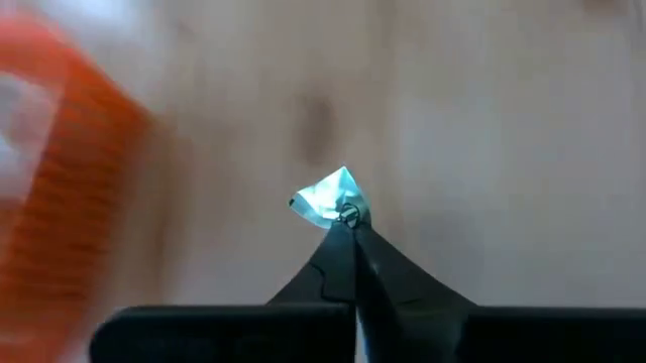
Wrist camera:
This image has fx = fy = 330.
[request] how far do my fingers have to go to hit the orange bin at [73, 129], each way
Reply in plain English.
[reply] To get to the orange bin: 0.106m to the left, 0.033m up and 0.026m forward.
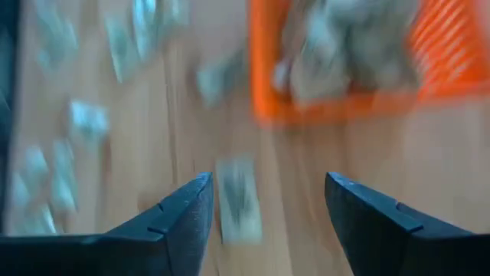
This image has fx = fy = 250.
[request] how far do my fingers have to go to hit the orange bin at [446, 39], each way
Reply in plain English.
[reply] To get to the orange bin: 0.100m to the right, 0.060m up and 0.053m forward.
